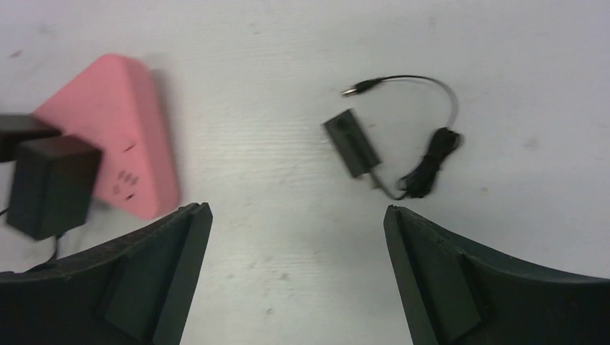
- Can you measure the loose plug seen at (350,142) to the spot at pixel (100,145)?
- 20.1 cm
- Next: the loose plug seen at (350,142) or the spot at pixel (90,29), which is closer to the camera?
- the loose plug seen at (350,142)
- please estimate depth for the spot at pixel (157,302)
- 9.8 cm
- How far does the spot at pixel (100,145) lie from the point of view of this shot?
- 25.1 cm
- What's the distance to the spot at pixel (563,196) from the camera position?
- 25.2 cm
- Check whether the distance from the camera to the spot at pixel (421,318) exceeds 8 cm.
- yep
